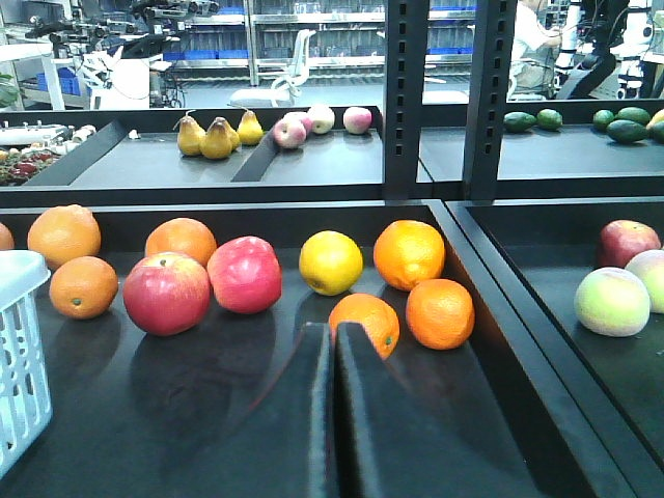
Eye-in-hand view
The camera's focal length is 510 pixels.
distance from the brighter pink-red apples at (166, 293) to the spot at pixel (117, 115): 1.12 meters.
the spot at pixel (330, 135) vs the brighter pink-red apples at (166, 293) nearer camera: The brighter pink-red apples at (166, 293).
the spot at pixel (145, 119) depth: 1.52 meters.
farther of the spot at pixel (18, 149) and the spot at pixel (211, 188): The spot at pixel (18, 149).
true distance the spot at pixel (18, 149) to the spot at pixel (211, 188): 0.78 meters.
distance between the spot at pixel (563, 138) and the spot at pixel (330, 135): 0.64 meters.
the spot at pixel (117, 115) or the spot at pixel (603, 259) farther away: The spot at pixel (117, 115).
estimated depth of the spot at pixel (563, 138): 1.44 meters.
